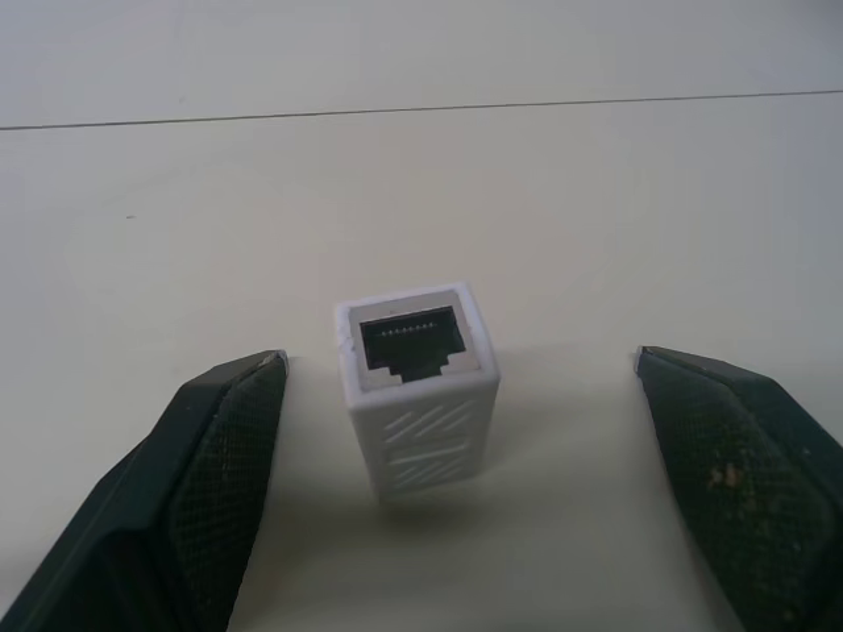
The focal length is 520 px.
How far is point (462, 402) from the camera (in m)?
0.08
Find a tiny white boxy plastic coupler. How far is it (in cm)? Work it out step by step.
Position in the image: (418, 395)
Edges: (348, 407), (496, 365)
Span in pixels = √((496 - 348)² + (407 - 365)²) = 154 px
Physical span ≈ 2.2 cm
Distance from the camera = focal length × physical span / span in pixels = 520 × 2.2 / 154 = 7.4 cm
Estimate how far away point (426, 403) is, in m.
0.07
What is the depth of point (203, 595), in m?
0.06
